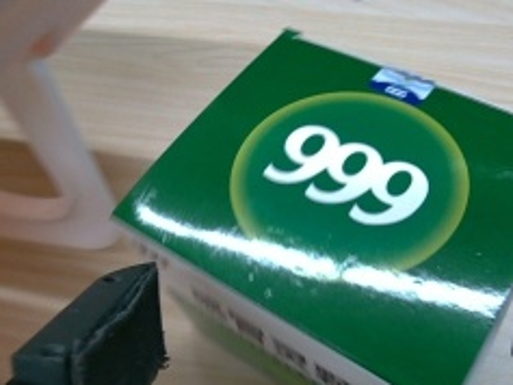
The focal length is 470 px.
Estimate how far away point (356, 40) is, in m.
0.246
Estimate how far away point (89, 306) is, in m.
0.077
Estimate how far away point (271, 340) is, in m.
0.100
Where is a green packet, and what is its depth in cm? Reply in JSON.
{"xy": [336, 213], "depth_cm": 10.2}
